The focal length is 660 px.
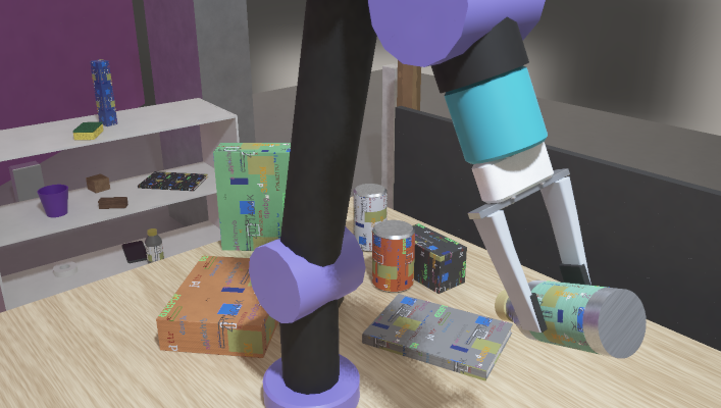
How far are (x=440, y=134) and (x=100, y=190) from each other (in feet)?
3.804

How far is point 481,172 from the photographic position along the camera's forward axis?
0.544m

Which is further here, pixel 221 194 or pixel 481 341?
pixel 221 194

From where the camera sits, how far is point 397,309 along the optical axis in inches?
42.70

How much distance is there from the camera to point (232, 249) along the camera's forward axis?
4.314ft

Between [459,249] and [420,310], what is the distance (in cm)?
14.3

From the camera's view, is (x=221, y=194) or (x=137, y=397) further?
(x=221, y=194)

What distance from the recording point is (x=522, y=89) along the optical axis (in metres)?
0.525

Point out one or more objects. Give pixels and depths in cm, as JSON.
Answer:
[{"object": "can", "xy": [393, 256], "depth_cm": 113.4}, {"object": "box", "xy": [438, 260], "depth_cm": 114.0}]

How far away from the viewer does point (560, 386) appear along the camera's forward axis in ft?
3.070

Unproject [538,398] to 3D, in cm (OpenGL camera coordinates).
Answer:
(24.1, -26.3, -91.2)

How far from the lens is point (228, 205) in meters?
1.278

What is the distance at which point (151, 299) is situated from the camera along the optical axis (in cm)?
114.6

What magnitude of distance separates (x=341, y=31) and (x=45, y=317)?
768 millimetres

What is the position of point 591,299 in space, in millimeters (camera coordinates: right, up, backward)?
(181, -75, -527)

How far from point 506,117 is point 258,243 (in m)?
0.859

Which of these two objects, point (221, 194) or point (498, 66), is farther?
point (221, 194)

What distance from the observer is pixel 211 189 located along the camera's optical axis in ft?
6.887
